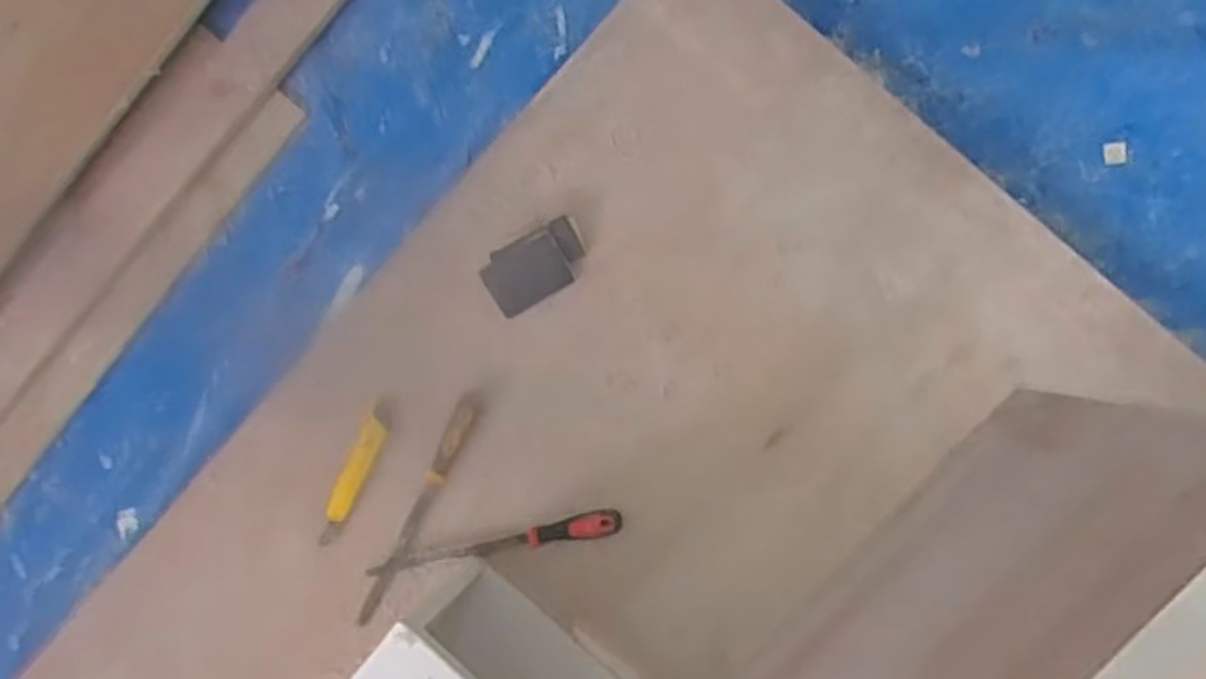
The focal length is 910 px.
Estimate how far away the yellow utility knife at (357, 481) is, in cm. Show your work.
Opposite edges: (387, 403), (320, 545)
Physical span parallel to the image plane ~ 18.8 cm
Span in pixels = sqrt((387 - 320)**2 + (545 - 403)**2) = 157 px
Distance from the camera = focal length * physical span / span in pixels = 910 * 18.8 / 157 = 109.0 cm
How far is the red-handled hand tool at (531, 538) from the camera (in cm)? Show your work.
Opposite edges: (371, 567), (623, 521)
Physical span parallel to the image plane ~ 29.8 cm
Span in pixels = sqrt((623 - 371)**2 + (567 - 521)**2) = 256 px
Distance from the camera = focal length * physical span / span in pixels = 910 * 29.8 / 256 = 105.9 cm
